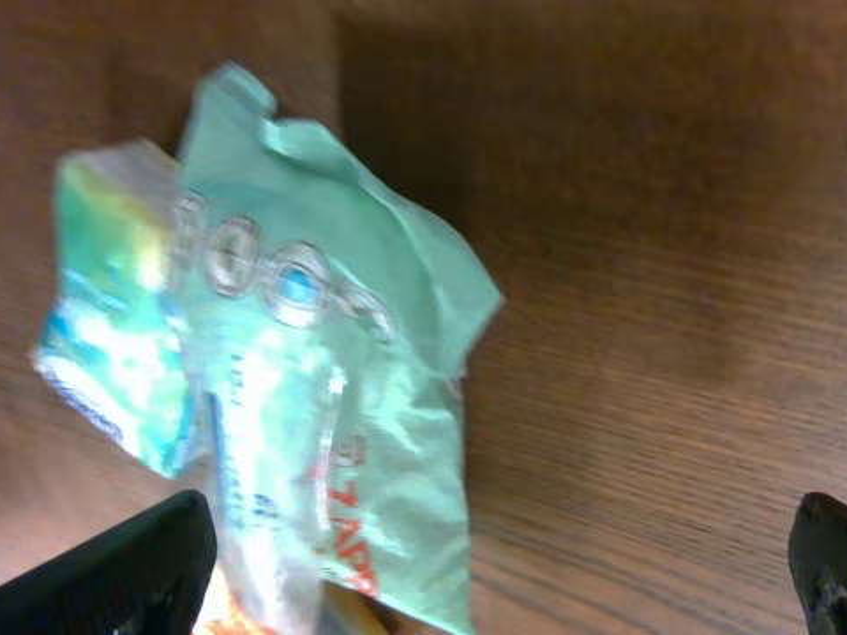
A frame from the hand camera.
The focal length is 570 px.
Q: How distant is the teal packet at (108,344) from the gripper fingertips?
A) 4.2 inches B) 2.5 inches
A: A
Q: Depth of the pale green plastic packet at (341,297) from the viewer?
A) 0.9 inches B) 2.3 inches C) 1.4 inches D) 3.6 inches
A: D
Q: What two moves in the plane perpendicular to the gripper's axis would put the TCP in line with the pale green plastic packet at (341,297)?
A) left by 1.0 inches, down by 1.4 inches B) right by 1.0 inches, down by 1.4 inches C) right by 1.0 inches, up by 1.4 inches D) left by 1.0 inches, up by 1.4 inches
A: D
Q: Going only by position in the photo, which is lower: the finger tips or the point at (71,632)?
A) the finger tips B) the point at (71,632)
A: B
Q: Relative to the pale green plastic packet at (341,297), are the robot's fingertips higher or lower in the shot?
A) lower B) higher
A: A
